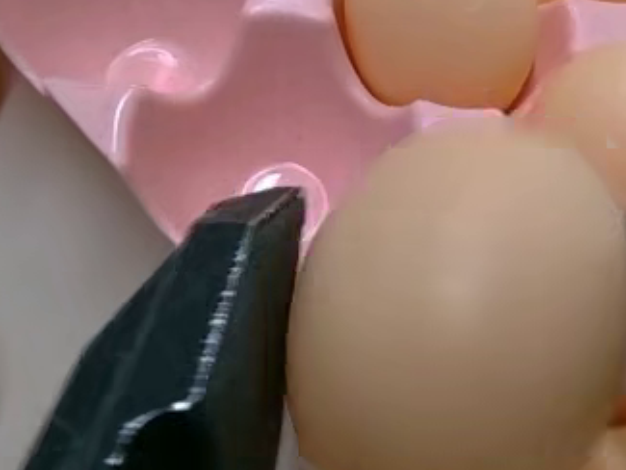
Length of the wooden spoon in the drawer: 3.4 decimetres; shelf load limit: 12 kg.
Camera distance of the spot at pixel column 363, row 417? Round it. Answer in a sentence.
The distance from the camera to the spot at pixel column 363, row 417 is 0.08 m.
If you measured straight from the spot at pixel column 442, row 361 to the spot at pixel column 521, row 35 with a ruler, what would you get? Round it. Answer in a sentence.
From the spot at pixel column 442, row 361 to the spot at pixel column 521, row 35 it is 0.08 m.
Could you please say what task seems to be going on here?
The gripper seems to be picking up an egg from a tray or placing one into it.
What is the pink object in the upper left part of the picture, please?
A pink egg tray
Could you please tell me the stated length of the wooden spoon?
The wooden spoon's stated length is 3.4 decimetres.
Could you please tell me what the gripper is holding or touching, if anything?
It seems to be touching an egg
